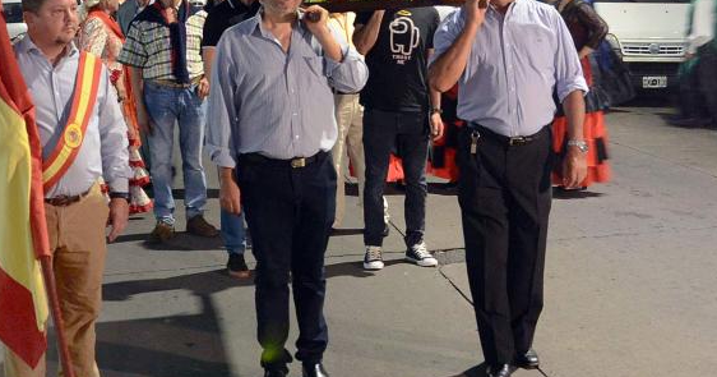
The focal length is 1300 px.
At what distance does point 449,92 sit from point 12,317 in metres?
5.49

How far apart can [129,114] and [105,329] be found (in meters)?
2.79

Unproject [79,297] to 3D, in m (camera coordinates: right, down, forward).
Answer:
(-1.10, 0.43, 5.18)

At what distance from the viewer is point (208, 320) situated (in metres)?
7.02

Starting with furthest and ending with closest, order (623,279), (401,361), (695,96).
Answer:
(695,96)
(623,279)
(401,361)

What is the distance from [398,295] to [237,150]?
2.20 metres

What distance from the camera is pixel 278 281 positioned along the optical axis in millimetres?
5504

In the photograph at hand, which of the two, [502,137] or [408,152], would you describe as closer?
[502,137]

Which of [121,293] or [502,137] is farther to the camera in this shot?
[121,293]

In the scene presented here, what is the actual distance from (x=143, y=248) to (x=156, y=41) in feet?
4.68

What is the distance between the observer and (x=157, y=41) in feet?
29.2

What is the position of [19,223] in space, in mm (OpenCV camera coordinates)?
(-1232, 124, 4773)

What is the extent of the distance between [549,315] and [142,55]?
3.63 meters

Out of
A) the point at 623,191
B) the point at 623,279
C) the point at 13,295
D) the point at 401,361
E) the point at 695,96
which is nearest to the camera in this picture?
the point at 13,295

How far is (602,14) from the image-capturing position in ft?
55.0

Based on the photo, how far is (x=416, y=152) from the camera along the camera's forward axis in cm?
812

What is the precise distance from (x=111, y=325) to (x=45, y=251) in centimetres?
224

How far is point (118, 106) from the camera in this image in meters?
5.35

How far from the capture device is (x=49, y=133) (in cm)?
503

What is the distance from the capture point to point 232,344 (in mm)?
6530

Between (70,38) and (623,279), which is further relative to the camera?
(623,279)

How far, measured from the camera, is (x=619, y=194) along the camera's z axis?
10326mm

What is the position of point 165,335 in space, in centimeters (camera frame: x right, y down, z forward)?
(-99, 75, 675)
